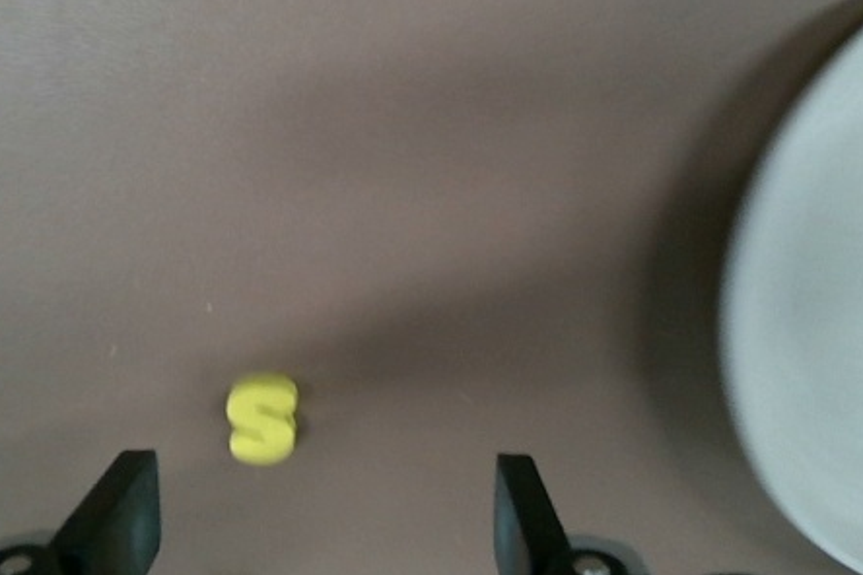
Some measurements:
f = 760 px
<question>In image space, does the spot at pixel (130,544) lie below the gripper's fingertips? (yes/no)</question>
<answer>yes</answer>
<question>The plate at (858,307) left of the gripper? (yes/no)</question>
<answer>no</answer>
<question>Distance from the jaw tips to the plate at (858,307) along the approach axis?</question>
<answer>6 centimeters</answer>
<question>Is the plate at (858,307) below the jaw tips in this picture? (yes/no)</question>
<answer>no</answer>
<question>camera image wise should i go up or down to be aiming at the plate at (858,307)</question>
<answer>up</answer>
